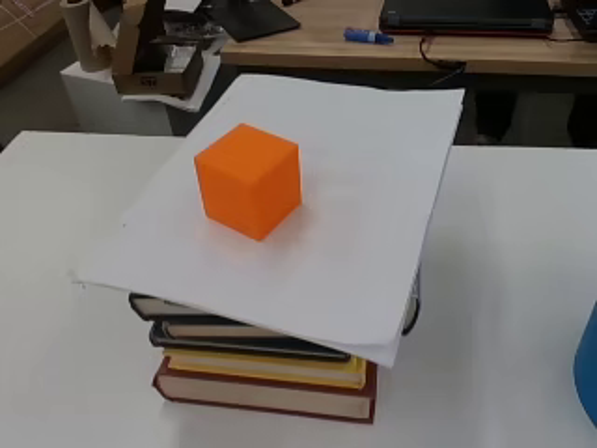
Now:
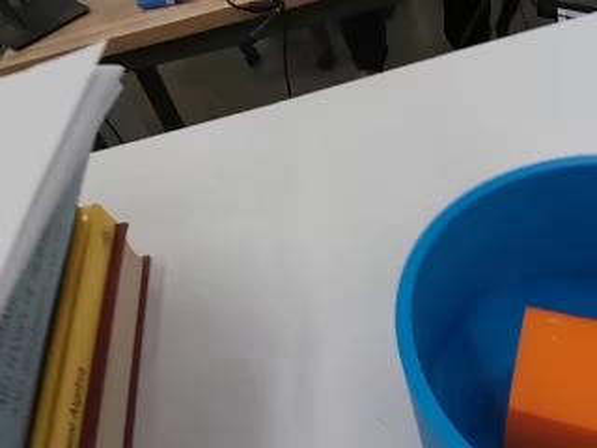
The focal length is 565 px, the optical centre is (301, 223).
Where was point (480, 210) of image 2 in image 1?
out of view
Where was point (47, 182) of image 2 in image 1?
[441, 155]
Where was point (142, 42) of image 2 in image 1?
[341, 64]
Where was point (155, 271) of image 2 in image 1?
hidden
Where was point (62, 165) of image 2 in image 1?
[444, 148]
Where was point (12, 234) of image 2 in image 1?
[431, 175]
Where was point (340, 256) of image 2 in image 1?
[522, 257]
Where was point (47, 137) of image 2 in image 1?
[436, 132]
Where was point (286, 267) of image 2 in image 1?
[482, 253]
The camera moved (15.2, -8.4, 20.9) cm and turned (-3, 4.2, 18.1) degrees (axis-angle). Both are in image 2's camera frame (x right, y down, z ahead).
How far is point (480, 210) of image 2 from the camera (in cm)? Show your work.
Same point in image 1: out of view, so can't triangulate
Depth ≈ 25.5 cm
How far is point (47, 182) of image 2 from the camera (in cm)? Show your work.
Same point in image 1: (441, 155)
Lens distortion: small
Without the rotation = (441, 155) rotated by (3, -4.2, -18.1) degrees = (367, 93)
Disparity in x = 367 − 47 = 320 px
Pixels from centre = 367 − 301 = 66 px
Depth = (focal length × move right − pixels from centre × move ahead) ÷ disparity = (565 × 15.2 − 66 × 20.9) ÷ 320 = (8588 − 1379.4) ÷ 320 = 7208.6 ÷ 320 = 22.5 cm
